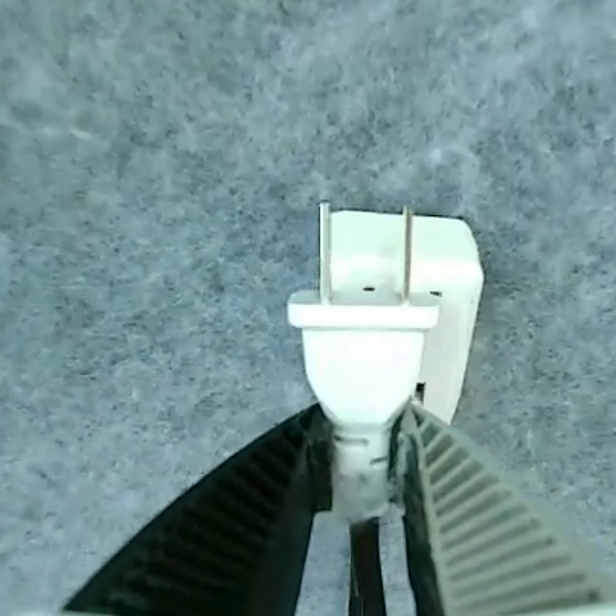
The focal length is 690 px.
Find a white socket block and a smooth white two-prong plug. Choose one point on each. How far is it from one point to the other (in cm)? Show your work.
White socket block: pixel (366, 240), depth: about 12.5 cm
Smooth white two-prong plug: pixel (363, 336), depth: about 11.9 cm
Offset in the image plane: about 1.7 cm
Depth offset = 12.5 - 11.9 = 0.6 cm
Distance = sqrt(offset in the image plane^2 + depth offset^2) = sqrt(1.7^2 + 0.6^2) = 1.8 cm
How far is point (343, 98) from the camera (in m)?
0.127
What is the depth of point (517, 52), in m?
0.123
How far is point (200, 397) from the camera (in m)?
0.163
